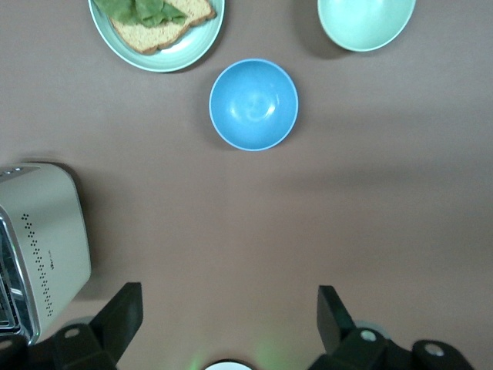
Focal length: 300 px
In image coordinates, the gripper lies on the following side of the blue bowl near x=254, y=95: left.
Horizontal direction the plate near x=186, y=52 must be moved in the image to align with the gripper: right.
